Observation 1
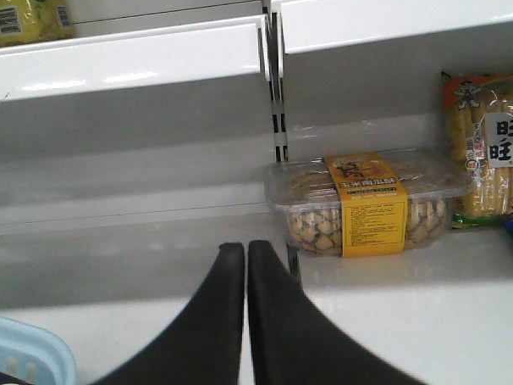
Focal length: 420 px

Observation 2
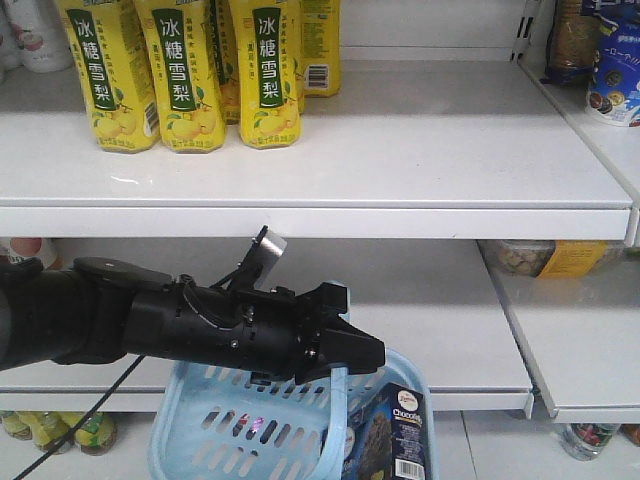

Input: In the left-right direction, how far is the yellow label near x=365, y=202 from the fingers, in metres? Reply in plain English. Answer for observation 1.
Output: Just about 0.139 m right.
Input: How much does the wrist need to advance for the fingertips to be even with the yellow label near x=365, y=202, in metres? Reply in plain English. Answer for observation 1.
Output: Roughly 0.318 m ahead of the tips.
